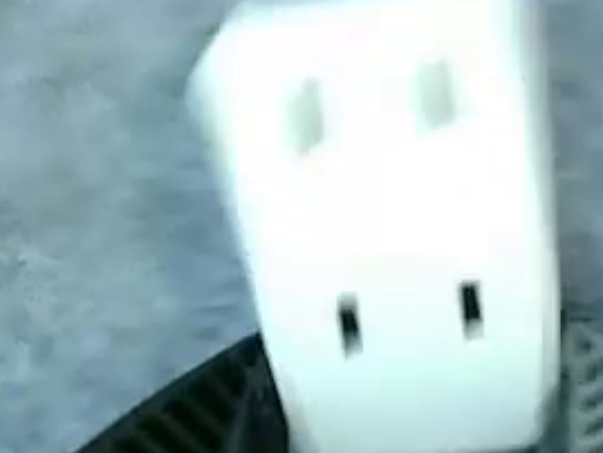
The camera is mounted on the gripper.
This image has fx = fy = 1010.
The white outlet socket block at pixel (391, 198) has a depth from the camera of 9.7 centimetres.
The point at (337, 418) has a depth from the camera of 10.5 centimetres.
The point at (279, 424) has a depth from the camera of 11.6 centimetres.
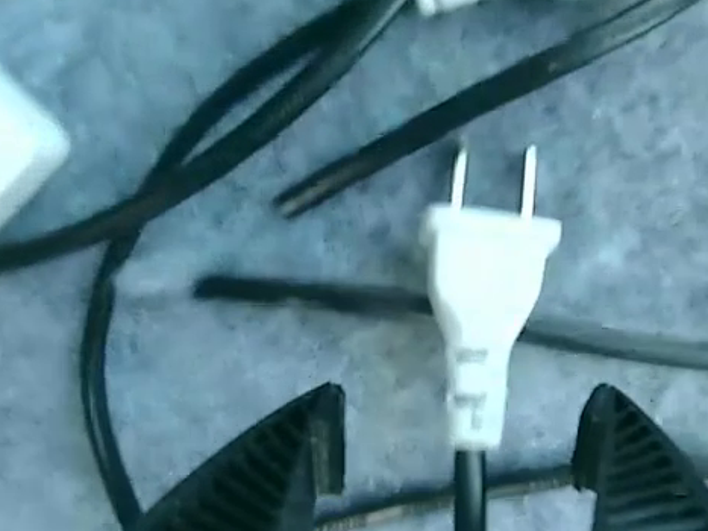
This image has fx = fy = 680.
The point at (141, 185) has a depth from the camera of 12.8 centimetres.
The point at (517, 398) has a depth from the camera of 14.4 centimetres.
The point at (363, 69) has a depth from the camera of 12.7 centimetres.
